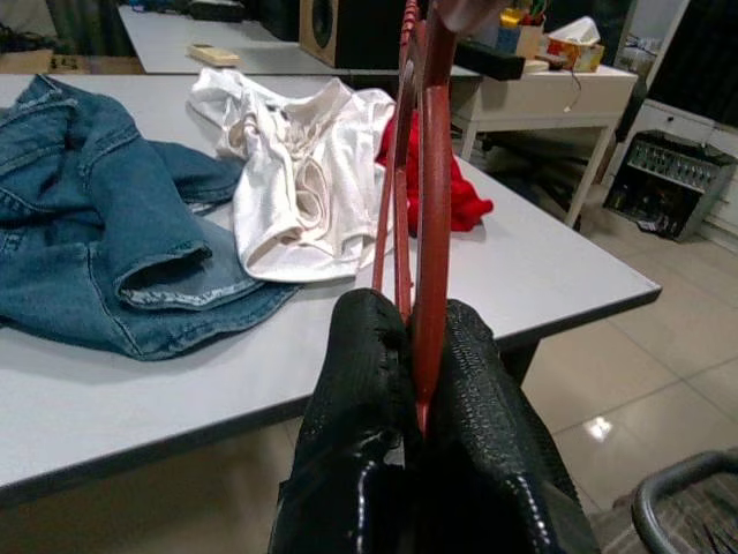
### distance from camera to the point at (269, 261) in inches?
13.1 inches

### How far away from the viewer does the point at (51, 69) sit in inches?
50.1 inches

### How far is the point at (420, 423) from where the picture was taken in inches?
2.5 inches

